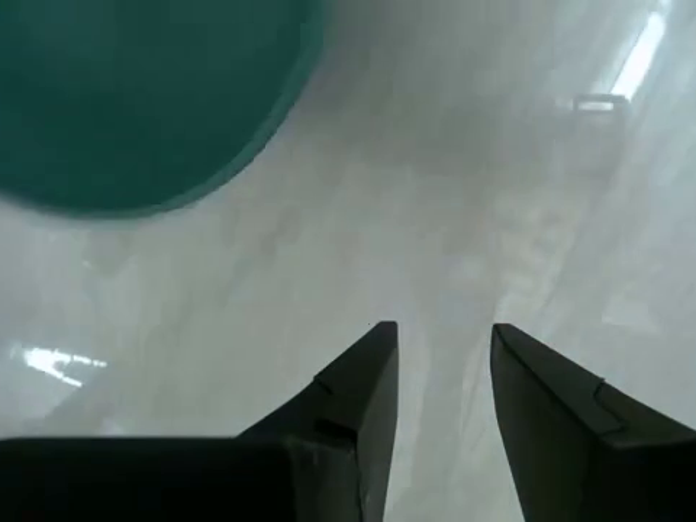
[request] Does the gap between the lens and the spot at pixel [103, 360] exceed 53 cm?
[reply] No
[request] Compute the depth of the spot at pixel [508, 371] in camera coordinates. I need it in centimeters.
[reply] 8.6
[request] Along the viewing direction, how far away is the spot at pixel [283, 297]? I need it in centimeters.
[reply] 22.2
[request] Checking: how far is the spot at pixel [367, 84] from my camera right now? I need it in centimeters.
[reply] 17.9
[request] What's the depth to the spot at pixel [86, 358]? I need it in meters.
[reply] 0.258
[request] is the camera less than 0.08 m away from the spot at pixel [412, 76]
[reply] No
